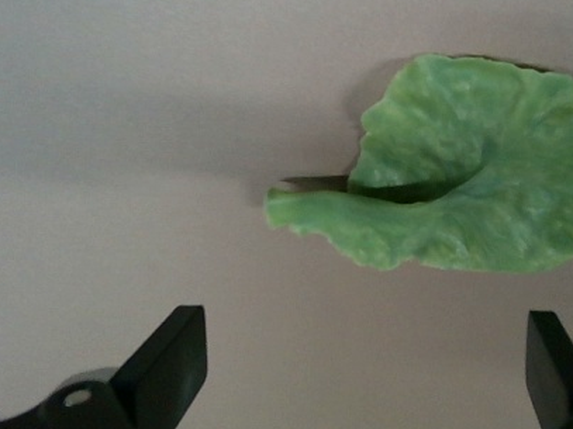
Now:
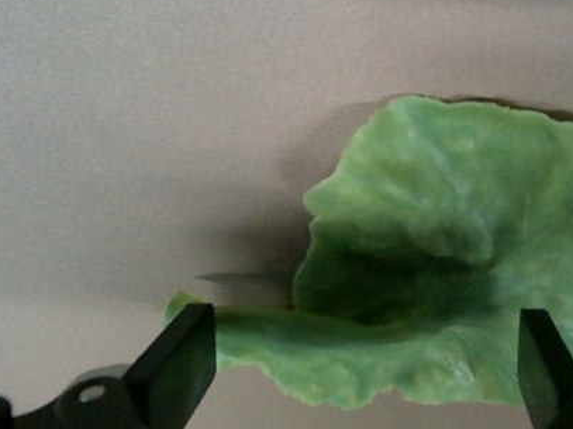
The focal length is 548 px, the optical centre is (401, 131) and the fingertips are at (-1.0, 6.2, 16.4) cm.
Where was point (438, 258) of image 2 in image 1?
[446, 161]
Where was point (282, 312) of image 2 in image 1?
[343, 196]
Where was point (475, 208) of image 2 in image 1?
[469, 129]
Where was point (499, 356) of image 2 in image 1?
[485, 235]
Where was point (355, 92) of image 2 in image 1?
[393, 50]
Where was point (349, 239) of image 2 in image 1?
[388, 147]
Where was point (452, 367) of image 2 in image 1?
[453, 245]
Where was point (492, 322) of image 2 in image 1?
[480, 209]
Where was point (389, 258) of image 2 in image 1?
[413, 160]
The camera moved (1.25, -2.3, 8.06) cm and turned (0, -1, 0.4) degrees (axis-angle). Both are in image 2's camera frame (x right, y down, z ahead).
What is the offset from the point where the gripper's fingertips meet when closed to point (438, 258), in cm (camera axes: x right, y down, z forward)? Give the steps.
Same point in image 1: (446, 161)
Lens distortion: small
Without the rotation = (446, 161) rotated by (0, 1, -0.4) degrees = (456, 161)
Shift in y = 161 - 258 = -97 px
Pixels from centre = 161 - 131 = 30 px
Depth = (focal length × move down - pixels from centre × move ahead) / shift = (548 × (-2.3) - 30 × 8.06) / (-97) = (-1260.4 - 241.8) / (-97) = -1502.2 / (-97) = 15.5 cm
Right of the camera = (x - centre x) × depth / focal length = (438 - 401) × 15.5 / 548 = 1.0 cm
Down from the camera = (y - centre y) × depth / focal length = (258 - 131) × 15.5 / 548 = 3.6 cm
From the fingertips = (right, down, depth) - fingertips = (1.0, 3.6, 15.5) - (-1.0, 6.2, 16.4) = (2.0, -2.6, -0.9) cm
Is that point where the fingertips would close? no
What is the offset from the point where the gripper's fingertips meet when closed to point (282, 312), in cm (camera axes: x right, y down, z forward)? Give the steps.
Same point in image 1: (343, 196)
Lens distortion: small
Without the rotation = (343, 196) rotated by (0, 1, -0.4) degrees = (353, 196)
Shift in y = 196 - 312 = -116 px
Pixels from centre = 196 - 131 = 65 px
Depth = (focal length × move down - pixels from centre × move ahead) / shift = (548 × (-2.3) - 65 × 8.06) / (-116) = (-1260.4 - 523.9) / (-116) = -1784.3 / (-116) = 15.4 cm
Right of the camera = (x - centre x) × depth / focal length = (282 - 401) × 15.4 / 548 = -3.3 cm
Down from the camera = (y - centre y) × depth / focal length = (312 - 131) × 15.4 / 548 = 5.1 cm
From the fingertips = (right, down, depth) - fingertips = (-3.3, 5.1, 15.4) - (-1.0, 6.2, 16.4) = (-2.3, -1.1, -1.0) cm
Is that point where the fingertips would close? maybe
